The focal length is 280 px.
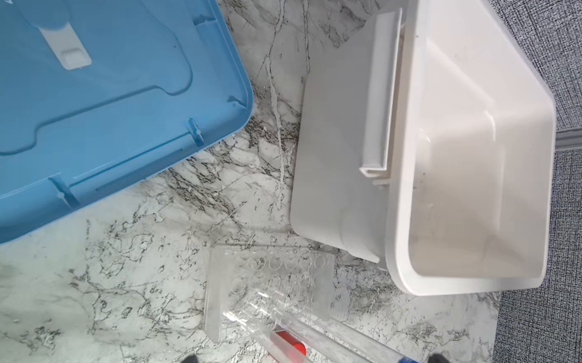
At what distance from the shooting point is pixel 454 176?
1.459 feet

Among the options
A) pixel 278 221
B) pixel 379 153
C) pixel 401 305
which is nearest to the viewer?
pixel 379 153

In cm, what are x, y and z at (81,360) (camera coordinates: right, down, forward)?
(-16.2, 13.0, 21.8)

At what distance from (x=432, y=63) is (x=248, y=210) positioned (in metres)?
0.26

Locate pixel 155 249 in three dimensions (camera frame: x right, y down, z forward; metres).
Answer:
(-0.118, 0.057, 0.251)

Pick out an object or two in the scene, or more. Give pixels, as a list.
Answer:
- clear rack (268, 275)

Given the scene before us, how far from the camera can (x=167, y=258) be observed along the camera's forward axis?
0.26 m

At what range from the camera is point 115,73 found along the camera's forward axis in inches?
9.47

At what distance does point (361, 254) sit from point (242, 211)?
13.4 cm

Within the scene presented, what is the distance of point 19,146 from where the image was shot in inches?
8.18

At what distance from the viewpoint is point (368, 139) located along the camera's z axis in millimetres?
175

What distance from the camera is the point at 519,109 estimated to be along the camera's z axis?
38.1cm

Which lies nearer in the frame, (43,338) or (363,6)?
(43,338)

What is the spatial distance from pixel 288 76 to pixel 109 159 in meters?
0.20

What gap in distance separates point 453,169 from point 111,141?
46.0 centimetres

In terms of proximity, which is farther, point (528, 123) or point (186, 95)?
point (528, 123)

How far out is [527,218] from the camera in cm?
35.4

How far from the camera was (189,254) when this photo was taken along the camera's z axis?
0.27m
